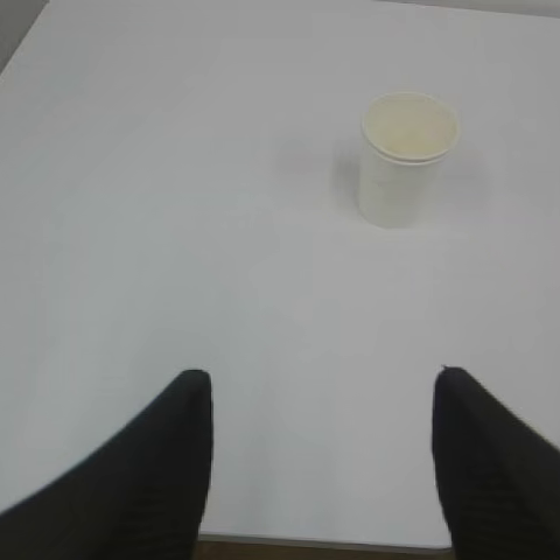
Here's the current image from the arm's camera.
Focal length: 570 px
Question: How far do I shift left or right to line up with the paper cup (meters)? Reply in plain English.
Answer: Relative to the jaws, the side-to-side position of the paper cup is 0.07 m right.

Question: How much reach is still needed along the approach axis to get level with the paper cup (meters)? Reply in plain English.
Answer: Moving straight along its axis, the tool tip reaches the level of the paper cup after 0.36 m.

